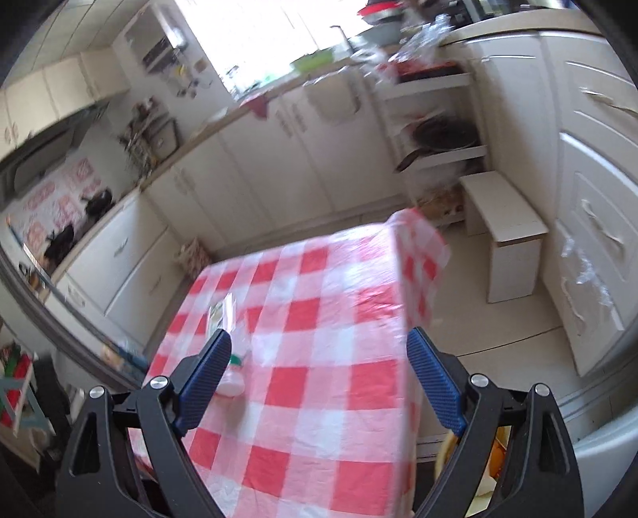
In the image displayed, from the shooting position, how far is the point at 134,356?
0.765 meters

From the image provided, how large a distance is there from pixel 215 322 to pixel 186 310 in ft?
0.742

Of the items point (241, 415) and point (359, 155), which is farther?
point (359, 155)

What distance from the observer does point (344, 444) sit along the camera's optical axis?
0.196 m

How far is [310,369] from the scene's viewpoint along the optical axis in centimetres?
28.4

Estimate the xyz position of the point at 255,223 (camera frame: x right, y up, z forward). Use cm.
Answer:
(-37.3, 25.5, 138.8)

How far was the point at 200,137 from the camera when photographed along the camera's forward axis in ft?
3.387

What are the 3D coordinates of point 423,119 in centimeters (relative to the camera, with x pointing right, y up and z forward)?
(41.9, 59.1, 78.9)

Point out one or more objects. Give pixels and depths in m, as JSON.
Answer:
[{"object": "wrapper", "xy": [221, 311], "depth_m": 0.352}, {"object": "low white stool", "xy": [507, 235], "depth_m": 0.476}, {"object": "bottle", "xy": [233, 378], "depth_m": 0.274}]

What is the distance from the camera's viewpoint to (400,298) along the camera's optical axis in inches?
11.92

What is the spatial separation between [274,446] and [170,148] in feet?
6.513

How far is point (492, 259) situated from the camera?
0.527 m

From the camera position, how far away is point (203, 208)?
1346 millimetres

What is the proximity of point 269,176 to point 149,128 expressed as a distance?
128.0 centimetres

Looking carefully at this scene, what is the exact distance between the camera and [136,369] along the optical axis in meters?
0.829

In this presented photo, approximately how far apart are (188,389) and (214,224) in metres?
1.518

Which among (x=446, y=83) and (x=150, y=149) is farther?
(x=150, y=149)

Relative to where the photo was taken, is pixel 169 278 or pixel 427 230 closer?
pixel 427 230
